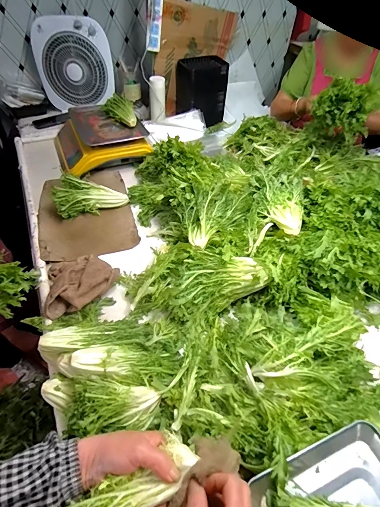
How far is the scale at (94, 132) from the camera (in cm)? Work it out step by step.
Endpoints: (54, 144), (150, 144)
Actual size ≈ 37.5 cm
Size in pixels = 150 - 54 = 96 px
Focal length ≈ 290 px
Depth = focal length * actual size / size in pixels = 290 * 37.5 / 96 = 113.3 cm
